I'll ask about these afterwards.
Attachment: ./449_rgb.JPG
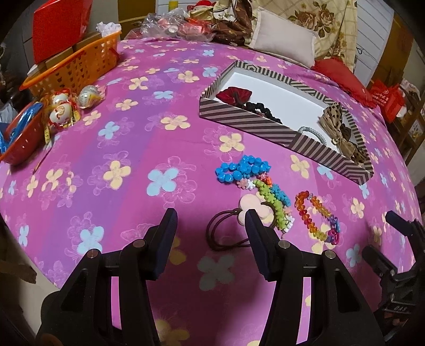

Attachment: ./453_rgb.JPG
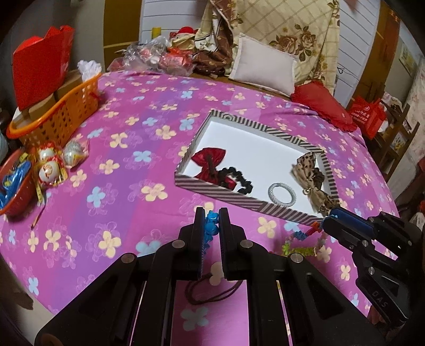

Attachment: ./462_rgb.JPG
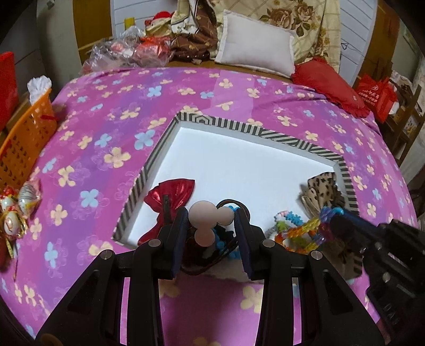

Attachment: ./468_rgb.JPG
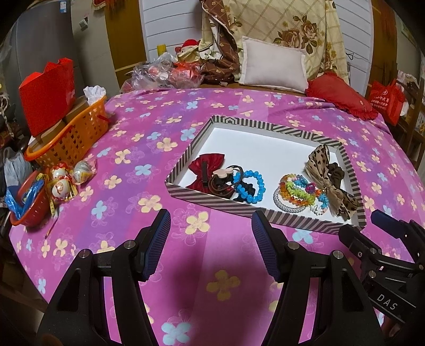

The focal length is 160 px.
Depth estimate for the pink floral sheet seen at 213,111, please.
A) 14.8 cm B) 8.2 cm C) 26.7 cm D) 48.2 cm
D
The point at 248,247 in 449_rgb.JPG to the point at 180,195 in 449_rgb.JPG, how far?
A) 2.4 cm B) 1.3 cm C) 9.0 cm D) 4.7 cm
C
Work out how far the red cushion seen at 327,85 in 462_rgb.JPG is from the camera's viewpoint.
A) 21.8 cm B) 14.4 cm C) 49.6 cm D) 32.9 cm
C
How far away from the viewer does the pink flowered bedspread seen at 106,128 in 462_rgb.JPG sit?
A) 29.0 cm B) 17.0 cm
A
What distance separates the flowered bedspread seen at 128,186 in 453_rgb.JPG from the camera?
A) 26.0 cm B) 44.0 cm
A
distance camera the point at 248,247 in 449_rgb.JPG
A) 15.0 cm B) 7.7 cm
A
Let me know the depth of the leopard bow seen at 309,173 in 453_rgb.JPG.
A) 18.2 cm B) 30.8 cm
B
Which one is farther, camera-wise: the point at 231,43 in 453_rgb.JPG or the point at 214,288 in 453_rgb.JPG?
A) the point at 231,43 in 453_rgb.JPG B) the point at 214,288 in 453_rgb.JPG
A
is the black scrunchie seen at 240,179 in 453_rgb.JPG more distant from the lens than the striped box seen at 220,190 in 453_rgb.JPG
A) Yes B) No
A
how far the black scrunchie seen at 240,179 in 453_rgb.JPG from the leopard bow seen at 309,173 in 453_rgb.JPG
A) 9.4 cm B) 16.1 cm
B
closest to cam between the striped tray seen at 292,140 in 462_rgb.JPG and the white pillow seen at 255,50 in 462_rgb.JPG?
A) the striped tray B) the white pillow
A
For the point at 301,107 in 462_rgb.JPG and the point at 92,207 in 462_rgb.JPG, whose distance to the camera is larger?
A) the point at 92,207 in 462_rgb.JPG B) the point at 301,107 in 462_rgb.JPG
B
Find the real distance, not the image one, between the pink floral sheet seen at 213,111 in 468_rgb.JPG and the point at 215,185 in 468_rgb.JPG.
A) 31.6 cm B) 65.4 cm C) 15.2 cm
A
